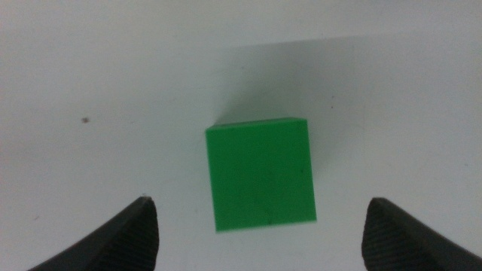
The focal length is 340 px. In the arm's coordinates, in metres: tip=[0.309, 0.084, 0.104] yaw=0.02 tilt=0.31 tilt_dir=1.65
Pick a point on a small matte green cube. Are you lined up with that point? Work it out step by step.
Small matte green cube: pixel (258, 150)
Spot straight below the gripper: (257, 196)
Offset right in the picture ≈ 0.000 m
Offset up in the picture ≈ 0.022 m
Picture right, in the arm's axes = (cos(yaw), sin(yaw)) = (cos(0.02), sin(0.02)) = (1.000, 0.020)
Picture up, in the arm's axes = (-sin(yaw), cos(yaw)) = (-0.020, 1.000)
Move = offset right × picture right + offset up × picture up = 0.000 × (1.000, 0.020) + 0.022 × (-0.020, 1.000) = (0.000, 0.022) m
Goal = tip + move = (0.309, 0.084) + (0.000, 0.022) = (0.309, 0.106) m
Distance to move = √(0.000² + 0.022²) = 0.022 m
Lined up (within 0.02 m)? 0.022 ≥ 0.02, so no
